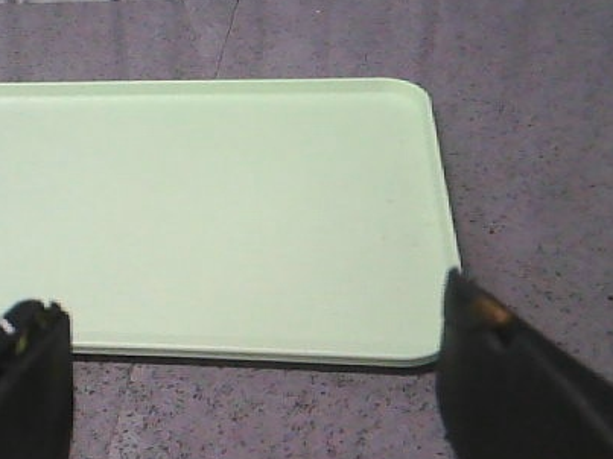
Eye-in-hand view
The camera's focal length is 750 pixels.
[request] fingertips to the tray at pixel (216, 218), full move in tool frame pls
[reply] 1.6 cm left, 13.0 cm down and 31.0 cm forward
